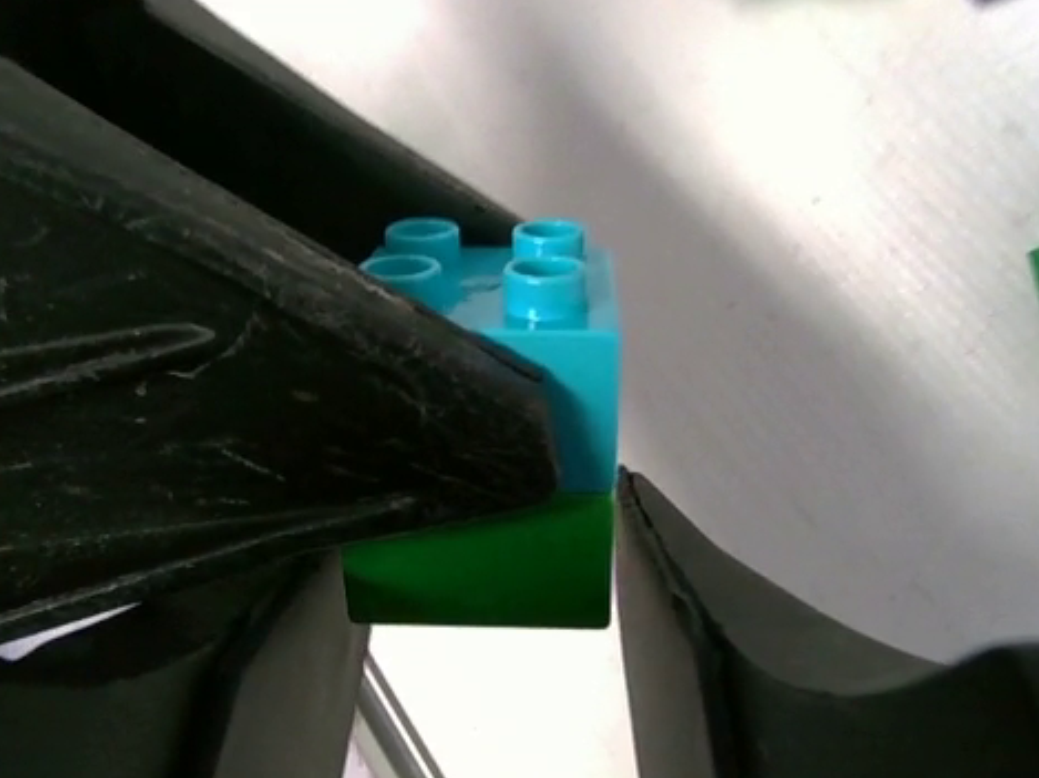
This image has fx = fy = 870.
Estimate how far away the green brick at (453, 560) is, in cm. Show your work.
True size ≈ 3.2 cm
Endpoints: (344, 560), (610, 560)
Size in pixels = 610 − 344 = 266 px
Distance = focal length × true size ÷ size in pixels = 870 × 3.2 ÷ 266 = 10.5 cm
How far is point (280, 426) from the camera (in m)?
0.088
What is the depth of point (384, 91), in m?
0.294
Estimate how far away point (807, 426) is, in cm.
21.9
